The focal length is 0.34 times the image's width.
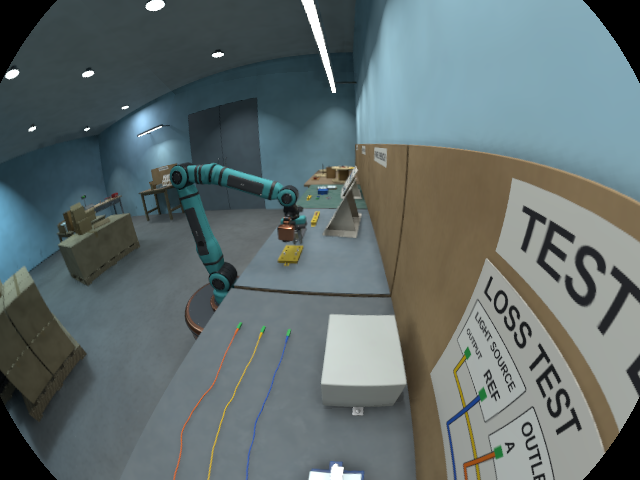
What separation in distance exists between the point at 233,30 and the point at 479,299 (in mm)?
3662

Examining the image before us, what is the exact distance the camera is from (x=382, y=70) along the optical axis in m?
0.773

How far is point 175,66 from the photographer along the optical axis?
2.324m

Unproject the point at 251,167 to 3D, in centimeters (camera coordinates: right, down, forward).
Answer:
(-142.4, -150.7, 413.8)

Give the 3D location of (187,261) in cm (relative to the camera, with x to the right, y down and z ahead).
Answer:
(-180.4, 29.3, 253.2)

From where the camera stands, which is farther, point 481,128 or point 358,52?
point 358,52

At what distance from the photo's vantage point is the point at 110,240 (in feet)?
7.559

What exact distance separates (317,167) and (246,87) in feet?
7.492

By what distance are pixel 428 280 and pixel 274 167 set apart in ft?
13.705

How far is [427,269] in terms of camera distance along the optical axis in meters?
0.388

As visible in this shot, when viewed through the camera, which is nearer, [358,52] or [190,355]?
[190,355]

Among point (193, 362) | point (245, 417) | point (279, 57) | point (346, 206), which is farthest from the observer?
point (279, 57)

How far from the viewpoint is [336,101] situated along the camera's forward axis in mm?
3403

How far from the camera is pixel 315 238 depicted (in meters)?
1.168

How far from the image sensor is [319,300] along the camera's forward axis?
0.714 meters

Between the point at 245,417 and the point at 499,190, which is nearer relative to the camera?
the point at 499,190

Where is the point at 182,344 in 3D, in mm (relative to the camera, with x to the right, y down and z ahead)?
(-1102, 838, 1333)

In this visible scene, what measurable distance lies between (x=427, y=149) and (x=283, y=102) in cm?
408.4

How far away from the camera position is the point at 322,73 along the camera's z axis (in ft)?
10.418

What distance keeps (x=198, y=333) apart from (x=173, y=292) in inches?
52.04

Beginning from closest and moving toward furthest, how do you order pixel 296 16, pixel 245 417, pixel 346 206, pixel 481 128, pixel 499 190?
pixel 499 190 < pixel 481 128 < pixel 245 417 < pixel 346 206 < pixel 296 16

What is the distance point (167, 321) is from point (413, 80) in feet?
7.601

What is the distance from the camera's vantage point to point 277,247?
108.4cm
